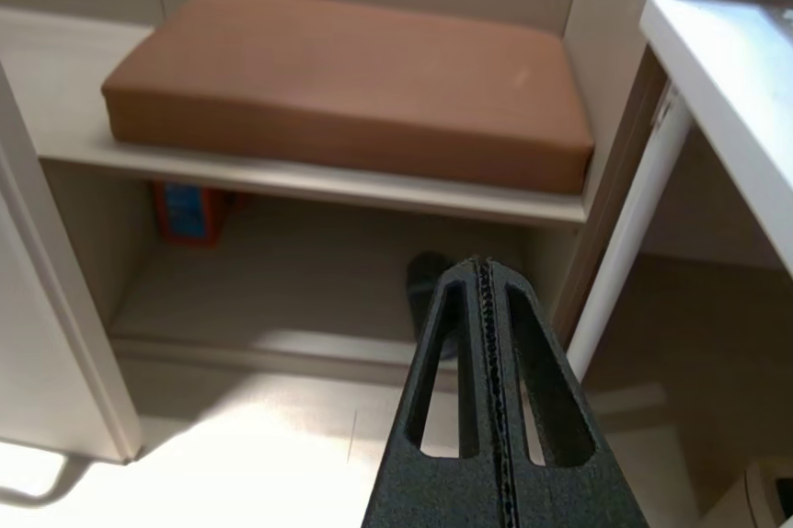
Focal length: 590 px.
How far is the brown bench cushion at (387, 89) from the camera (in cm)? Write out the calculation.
True size: about 64.7 cm
Opposite edges: (125, 59), (583, 112)
Size in the image = sqrt((583 - 125)^2 + (112 - 59)^2) = 461 px
Distance = focal length * true size / size in the image = 590 * 64.7 / 461 = 82.8 cm
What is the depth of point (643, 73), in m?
0.666
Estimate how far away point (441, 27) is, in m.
1.020
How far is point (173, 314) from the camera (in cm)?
107.7
